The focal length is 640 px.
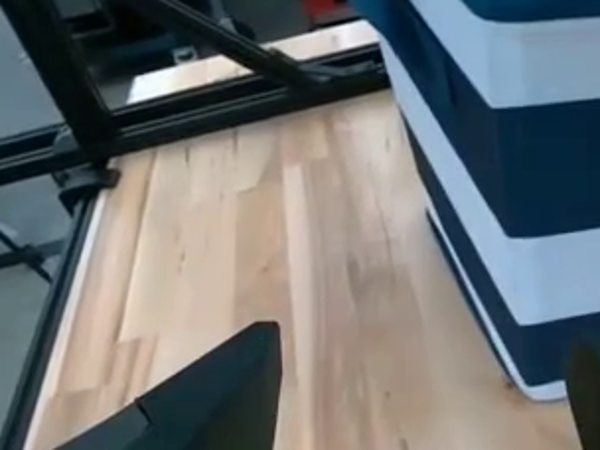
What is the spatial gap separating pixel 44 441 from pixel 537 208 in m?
0.353

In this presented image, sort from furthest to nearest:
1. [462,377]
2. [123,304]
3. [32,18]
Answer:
[32,18]
[123,304]
[462,377]

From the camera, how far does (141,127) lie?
2.285 ft

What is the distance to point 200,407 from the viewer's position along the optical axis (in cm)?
7.4

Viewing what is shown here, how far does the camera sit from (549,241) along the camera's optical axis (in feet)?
0.818

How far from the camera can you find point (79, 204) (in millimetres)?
644

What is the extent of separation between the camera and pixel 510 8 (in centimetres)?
18.1

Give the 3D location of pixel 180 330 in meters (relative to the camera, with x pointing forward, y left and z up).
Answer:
(0.473, 0.085, -0.077)

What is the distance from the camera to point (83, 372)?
1.536 ft

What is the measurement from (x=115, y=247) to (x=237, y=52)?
8.75 inches

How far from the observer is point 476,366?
0.381 metres

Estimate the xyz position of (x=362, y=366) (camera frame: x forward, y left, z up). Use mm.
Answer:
(405, -41, -91)

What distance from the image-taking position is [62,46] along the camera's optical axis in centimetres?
61.9

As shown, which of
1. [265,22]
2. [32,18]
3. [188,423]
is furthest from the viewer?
[265,22]

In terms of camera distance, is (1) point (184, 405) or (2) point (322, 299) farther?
(2) point (322, 299)

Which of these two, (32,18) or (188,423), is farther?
(32,18)

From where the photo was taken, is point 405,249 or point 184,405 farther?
point 405,249

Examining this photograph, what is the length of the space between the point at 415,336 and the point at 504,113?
23.3 cm

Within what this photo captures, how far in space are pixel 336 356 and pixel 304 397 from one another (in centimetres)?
3.5

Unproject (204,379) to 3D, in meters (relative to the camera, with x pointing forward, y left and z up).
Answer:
(0.082, 0.012, -0.020)

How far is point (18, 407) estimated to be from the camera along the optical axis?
0.459m

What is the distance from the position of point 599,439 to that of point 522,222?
6.35 inches

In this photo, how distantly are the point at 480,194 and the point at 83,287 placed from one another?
1.238 feet
